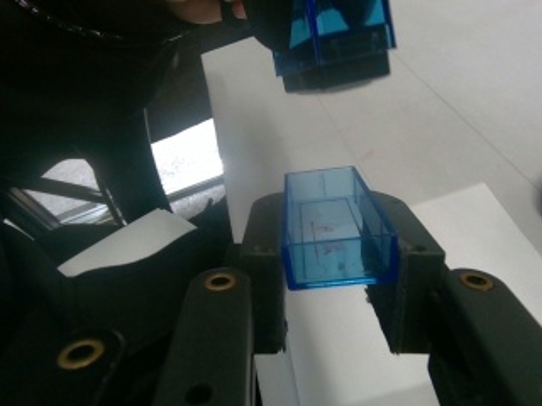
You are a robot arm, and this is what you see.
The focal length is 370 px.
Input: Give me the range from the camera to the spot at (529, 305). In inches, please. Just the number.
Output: 7.1
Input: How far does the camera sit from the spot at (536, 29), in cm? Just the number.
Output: 32.8
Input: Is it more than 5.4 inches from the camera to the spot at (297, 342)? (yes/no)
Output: Yes.
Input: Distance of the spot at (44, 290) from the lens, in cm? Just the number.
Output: 25.8
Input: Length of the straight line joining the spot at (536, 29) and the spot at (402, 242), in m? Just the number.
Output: 0.377
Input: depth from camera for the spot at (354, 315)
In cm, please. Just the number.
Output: 20.6
